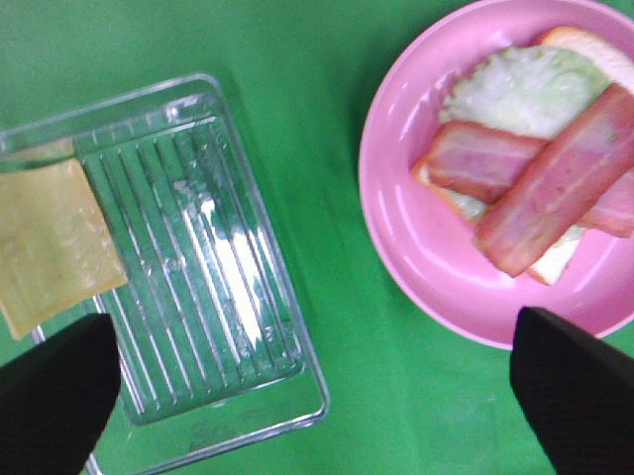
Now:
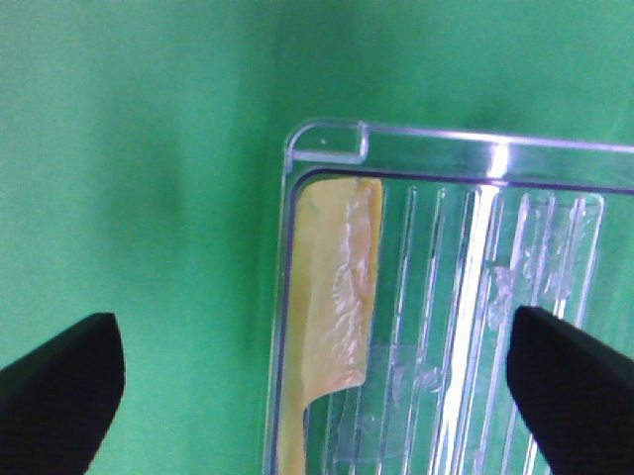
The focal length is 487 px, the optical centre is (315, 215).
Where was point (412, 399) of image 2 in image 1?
[168, 280]
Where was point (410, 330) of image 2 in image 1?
[144, 239]
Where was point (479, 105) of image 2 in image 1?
[117, 94]
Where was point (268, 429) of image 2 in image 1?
hidden
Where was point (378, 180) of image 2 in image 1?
[75, 158]
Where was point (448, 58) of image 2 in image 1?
[84, 77]
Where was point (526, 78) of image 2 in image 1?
[136, 69]
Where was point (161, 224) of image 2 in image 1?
out of view
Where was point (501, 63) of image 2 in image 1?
[117, 67]
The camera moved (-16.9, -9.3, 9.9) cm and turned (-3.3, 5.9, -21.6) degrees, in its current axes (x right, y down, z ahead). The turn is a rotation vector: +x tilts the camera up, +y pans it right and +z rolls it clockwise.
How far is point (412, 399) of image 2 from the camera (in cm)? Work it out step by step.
Match in image 1: (168, 280)
Lens distortion: small
Corrected for the turn = (168, 280) rotated by (3.3, -5.9, 21.6) degrees = (104, 184)
Parallax in x = 104 - 412 = -308 px
Pixels from centre = 104 - 315 = -211 px
Depth = (focal length * move right - pixels from centre * move ahead) / parallax = (487 * (-16.9) - (-211) * 9.9) / (-308) = (-8230.3 - (-2088.9)) / (-308) = -6141.4 / (-308) = 19.9 cm
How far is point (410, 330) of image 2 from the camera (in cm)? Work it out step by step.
Match in image 1: (144, 239)
Lens distortion: small
Corrected for the turn = (144, 239) rotated by (3.3, -5.9, 21.6) degrees = (95, 135)
Parallax in x = 95 - 410 = -315 px
Pixels from centre = 95 - 315 = -220 px
Depth = (focal length * move right - pixels from centre * move ahead) / parallax = (487 * (-16.9) - (-220) * 9.9) / (-315) = (-8230.3 - (-2178)) / (-315) = -6052.3 / (-315) = 19.2 cm
